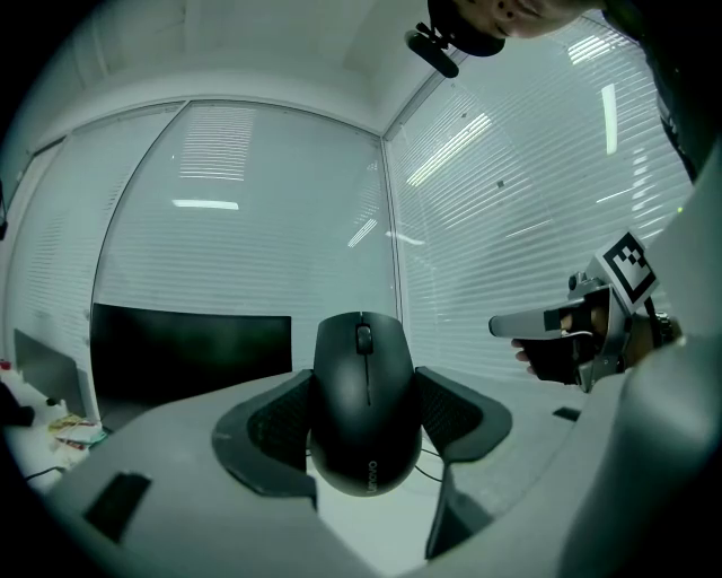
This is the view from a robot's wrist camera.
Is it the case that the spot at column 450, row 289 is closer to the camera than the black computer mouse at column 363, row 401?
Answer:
No
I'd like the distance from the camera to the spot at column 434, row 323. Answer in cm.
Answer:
That's 58.7 cm.
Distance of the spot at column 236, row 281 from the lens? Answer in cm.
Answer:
It's about 48.4 cm away.
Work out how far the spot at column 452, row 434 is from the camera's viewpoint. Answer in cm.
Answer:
Approximately 6.7 cm.
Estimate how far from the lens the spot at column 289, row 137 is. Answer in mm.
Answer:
The depth is 658 mm.
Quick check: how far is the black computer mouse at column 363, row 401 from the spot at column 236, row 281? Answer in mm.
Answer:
About 578 mm, straight-line.
